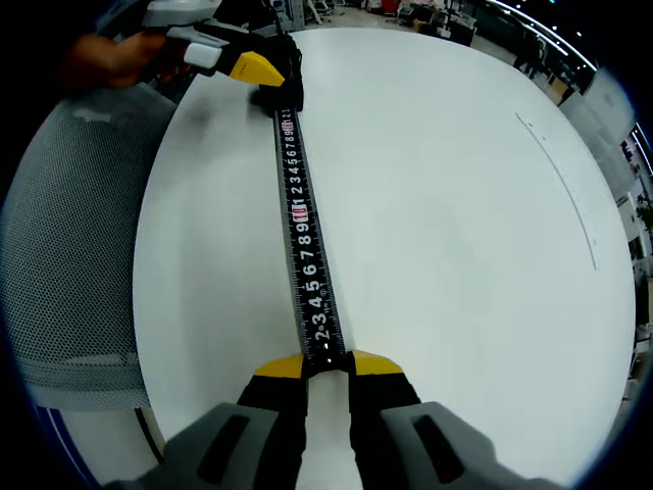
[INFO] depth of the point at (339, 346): 0.12 m
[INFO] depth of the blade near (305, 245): 0.14 m
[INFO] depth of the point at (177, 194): 0.17 m
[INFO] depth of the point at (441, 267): 0.14 m
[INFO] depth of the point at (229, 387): 0.12 m
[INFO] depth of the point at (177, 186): 0.18 m
